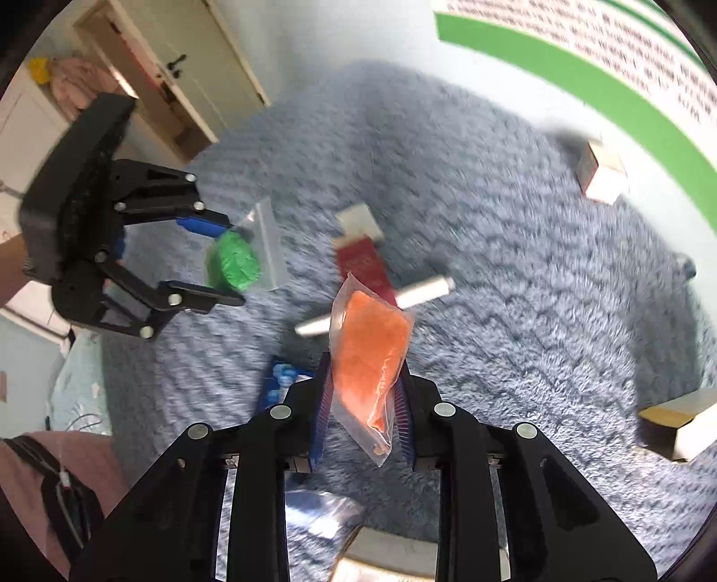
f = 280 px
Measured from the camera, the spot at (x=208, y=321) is twenty-five centimetres away.
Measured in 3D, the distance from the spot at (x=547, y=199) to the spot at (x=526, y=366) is fifteen centimetres.
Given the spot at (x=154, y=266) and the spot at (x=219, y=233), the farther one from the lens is the spot at (x=154, y=266).
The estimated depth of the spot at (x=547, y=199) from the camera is nineteen centimetres.
